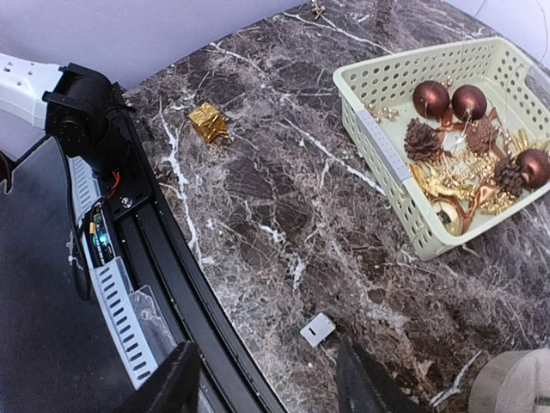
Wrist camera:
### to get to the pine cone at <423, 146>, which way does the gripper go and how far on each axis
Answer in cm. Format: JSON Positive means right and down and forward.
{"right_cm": 16.5, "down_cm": -2.5, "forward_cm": 21.8}

